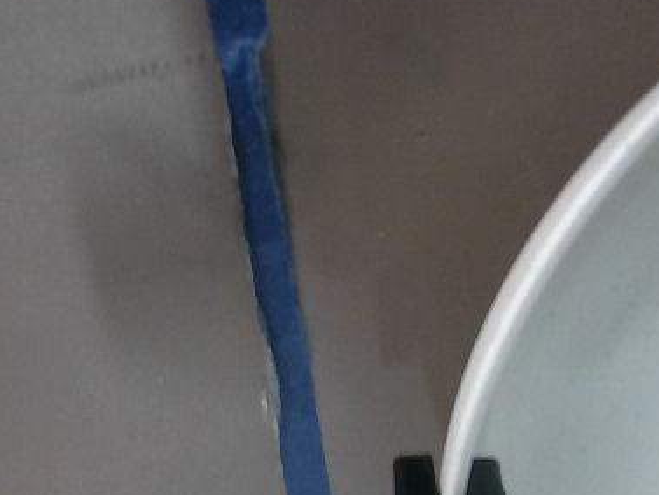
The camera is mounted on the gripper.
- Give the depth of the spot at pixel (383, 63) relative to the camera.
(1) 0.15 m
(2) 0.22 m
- 1
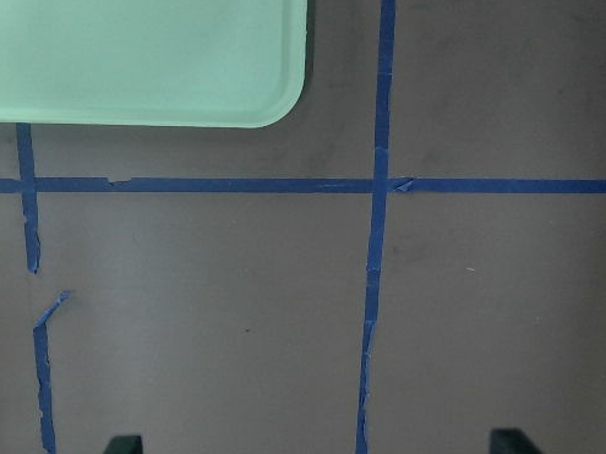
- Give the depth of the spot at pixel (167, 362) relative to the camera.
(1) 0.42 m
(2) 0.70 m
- 1
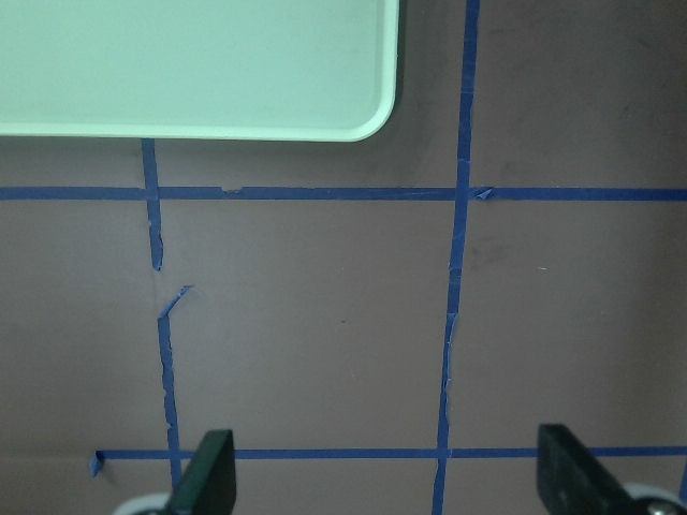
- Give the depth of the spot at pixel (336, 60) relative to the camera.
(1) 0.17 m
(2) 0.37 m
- 2
